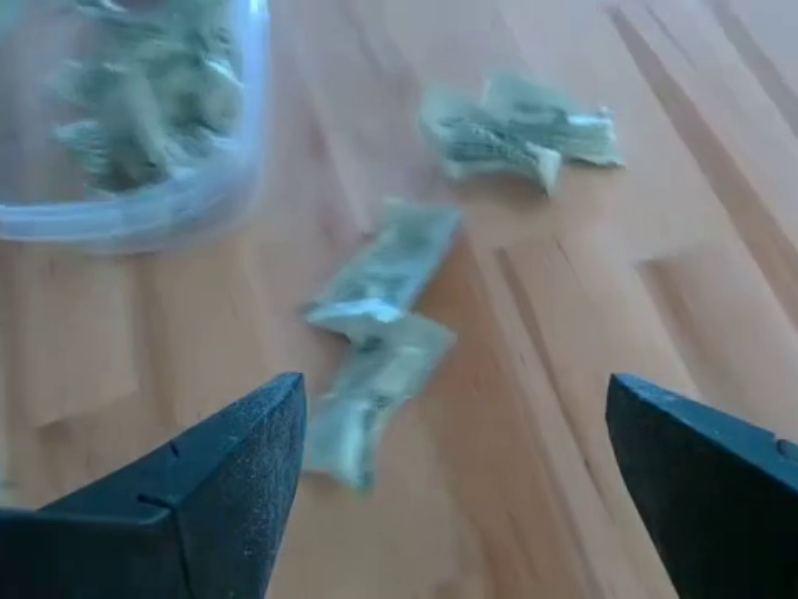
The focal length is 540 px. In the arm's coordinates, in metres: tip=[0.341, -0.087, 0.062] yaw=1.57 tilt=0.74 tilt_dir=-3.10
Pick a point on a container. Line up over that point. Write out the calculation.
Container: pixel (2, 165)
Going straight down, the gripper lands at: (451, 439)
Offset right in the picture ≈ -0.173 m
Offset up in the picture ≈ 0.104 m
Picture right, in the arm's axes = (cos(yaw), sin(yaw)) = (cos(1.57), sin(1.57)) = (0.001, 1.000)
Picture up, in the arm's axes = (-sin(yaw), cos(yaw)) = (-1.000, 0.001)
Move = offset right × picture right + offset up × picture up = -0.173 × (0.001, 1.000) + 0.104 × (-1.000, 0.001) = (-0.104, -0.173) m
New position = tip + move = (0.341, -0.087) + (-0.104, -0.173) = (0.237, -0.260) m
Length of the move = √((-0.104)² + (-0.173)²) = 0.202 m
Lined up before the move (within 0.02 m)? 0.202 ≥ 0.02, so no
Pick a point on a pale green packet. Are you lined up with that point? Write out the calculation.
Pale green packet: pixel (534, 110)
Going straight down, the gripper lands at: (451, 439)
Offset right in the picture ≈ 0.034 m
Offset up in the picture ≈ 0.118 m
Picture right, in the arm's axes = (cos(yaw), sin(yaw)) = (cos(1.57), sin(1.57)) = (0.001, 1.000)
Picture up, in the arm's axes = (-sin(yaw), cos(yaw)) = (-1.000, 0.001)
Move = offset right × picture right + offset up × picture up = 0.034 × (0.001, 1.000) + 0.118 × (-1.000, 0.001) = (-0.118, 0.034) m
New position = tip + move = (0.341, -0.087) + (-0.118, 0.034) = (0.223, -0.053) m
Length of the move = √((-0.118)² + 0.034²) = 0.123 m
Lined up (within 0.02 m)? 0.123 ≥ 0.02, so no
